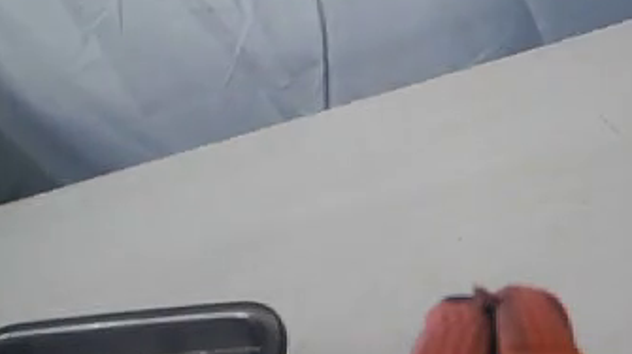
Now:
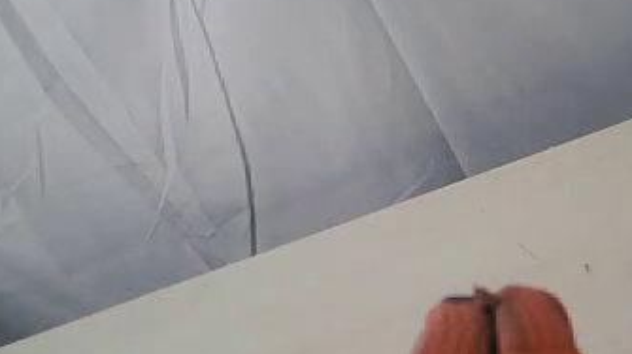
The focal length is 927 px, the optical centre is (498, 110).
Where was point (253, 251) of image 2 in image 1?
[326, 105]
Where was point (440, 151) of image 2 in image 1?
[519, 14]
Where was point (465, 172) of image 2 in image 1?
[544, 37]
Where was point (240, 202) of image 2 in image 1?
[315, 55]
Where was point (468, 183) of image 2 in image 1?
[548, 50]
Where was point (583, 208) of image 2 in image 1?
out of view
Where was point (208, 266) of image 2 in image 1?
[282, 116]
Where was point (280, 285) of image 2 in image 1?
[354, 140]
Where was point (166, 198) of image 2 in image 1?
[243, 45]
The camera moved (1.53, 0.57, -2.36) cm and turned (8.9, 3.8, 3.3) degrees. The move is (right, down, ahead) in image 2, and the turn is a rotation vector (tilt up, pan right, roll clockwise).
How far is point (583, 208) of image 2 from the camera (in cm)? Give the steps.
Match in image 1: out of view, so can't triangulate
Depth ≈ 60.8 cm
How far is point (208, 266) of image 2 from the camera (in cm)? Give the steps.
Match in image 1: (282, 116)
Lens distortion: small
Corrected for the turn = (282, 116) rotated by (-8.9, -3.8, -3.3) degrees = (217, 277)
Parallax in y = 277 - 266 = 11 px
Pixels from centre = 277 - 110 = 167 px
Depth = (focal length * move down - pixels from centre * move ahead) / parallax = (927 * 0.57 - 167 * (-2.36)) / 11 = (528.39 - (-394.12)) / 11 = 922.51 / 11 = 83.9 cm
